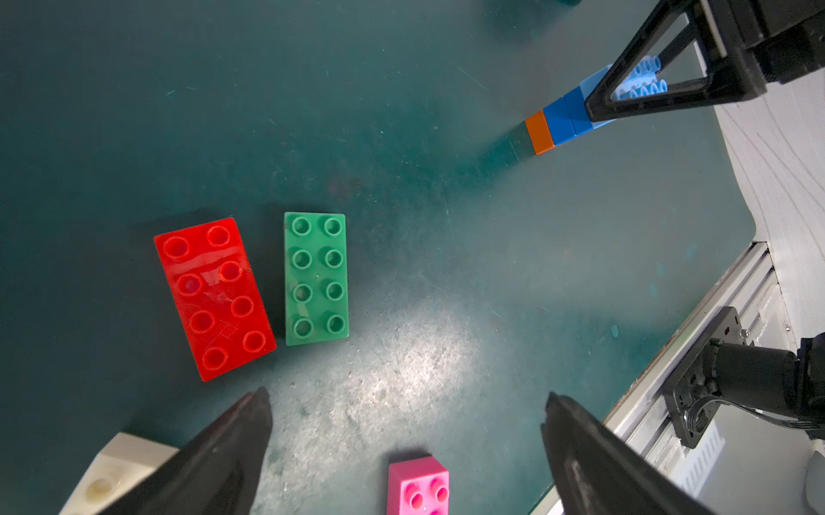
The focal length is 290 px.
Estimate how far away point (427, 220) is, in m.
0.20
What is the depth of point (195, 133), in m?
0.15
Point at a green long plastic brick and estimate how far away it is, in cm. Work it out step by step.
Position in the image: (313, 231)
Edges: (284, 279), (346, 277)
Span in pixels = sqrt((346 - 284)^2 + (279 - 277)^2) = 62 px
Physical span: about 3.0 cm
Depth = focal length * physical span / span in pixels = 290 * 3.0 / 62 = 14.0 cm
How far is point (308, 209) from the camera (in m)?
0.17
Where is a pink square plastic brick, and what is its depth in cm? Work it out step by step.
Position in the image: (419, 478)
Edges: (388, 485), (448, 485)
Span in pixels = 448 - 388 = 60 px
Physical span: about 3.4 cm
Depth = focal length * physical span / span in pixels = 290 * 3.4 / 60 = 16.4 cm
